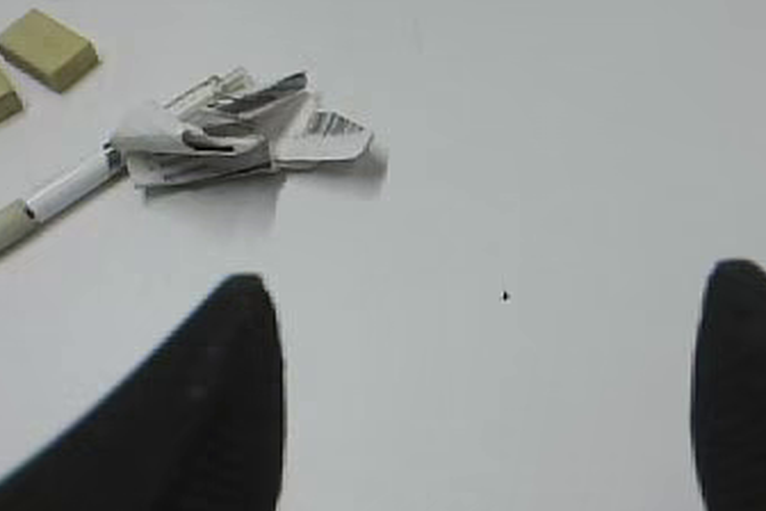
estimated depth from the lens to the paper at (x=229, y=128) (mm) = 404
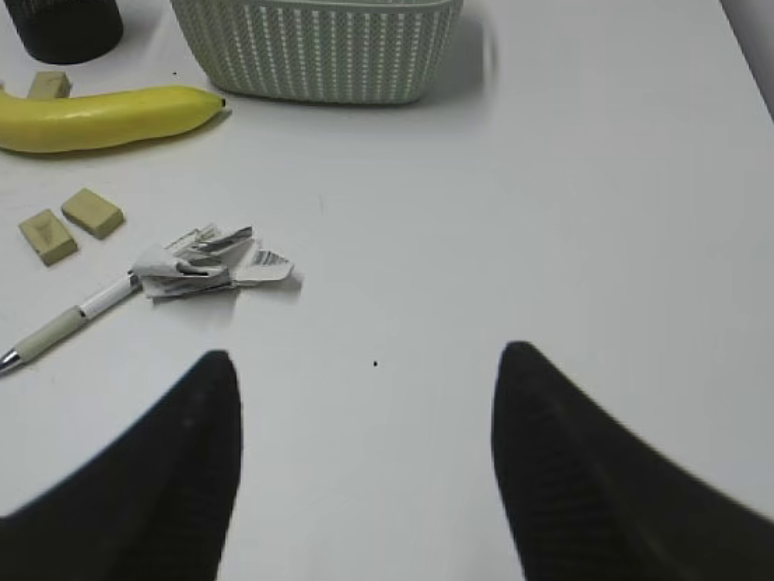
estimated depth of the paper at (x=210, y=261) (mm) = 412
